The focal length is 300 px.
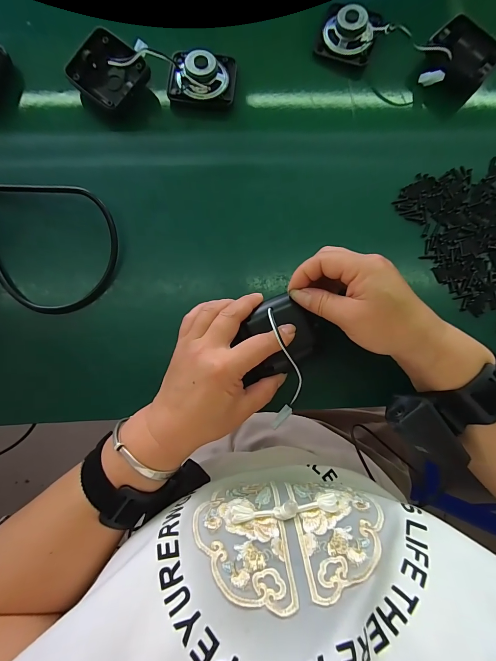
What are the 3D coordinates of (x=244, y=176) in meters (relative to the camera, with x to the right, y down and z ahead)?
(-0.003, -0.162, 0.317)

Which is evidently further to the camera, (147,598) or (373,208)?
(373,208)

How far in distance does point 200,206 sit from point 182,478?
261mm

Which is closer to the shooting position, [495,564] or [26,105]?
[495,564]

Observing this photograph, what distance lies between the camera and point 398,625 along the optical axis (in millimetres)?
164

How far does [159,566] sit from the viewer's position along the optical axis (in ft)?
0.604

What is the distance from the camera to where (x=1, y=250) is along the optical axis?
0.295 meters

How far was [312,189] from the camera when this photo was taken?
0.324 m

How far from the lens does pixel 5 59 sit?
1.041ft

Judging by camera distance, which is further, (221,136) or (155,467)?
(221,136)

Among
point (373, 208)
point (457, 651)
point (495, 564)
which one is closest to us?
point (457, 651)

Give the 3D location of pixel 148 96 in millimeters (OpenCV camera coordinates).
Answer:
(-113, -265, 342)

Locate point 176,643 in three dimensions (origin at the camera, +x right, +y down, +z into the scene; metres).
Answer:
(-0.036, 0.158, 0.153)

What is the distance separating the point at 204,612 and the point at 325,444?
0.265 m

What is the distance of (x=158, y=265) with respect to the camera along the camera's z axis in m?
0.297

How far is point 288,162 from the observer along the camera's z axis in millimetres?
324

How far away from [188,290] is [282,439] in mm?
217

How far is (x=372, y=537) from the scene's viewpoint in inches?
7.57

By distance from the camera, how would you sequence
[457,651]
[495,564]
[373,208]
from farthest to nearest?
[373,208] → [495,564] → [457,651]

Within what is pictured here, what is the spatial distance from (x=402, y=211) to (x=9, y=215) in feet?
1.319

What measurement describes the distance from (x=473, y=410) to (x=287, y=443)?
8.20 inches

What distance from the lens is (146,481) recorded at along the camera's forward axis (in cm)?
23.1

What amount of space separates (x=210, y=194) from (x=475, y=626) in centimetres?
37.1
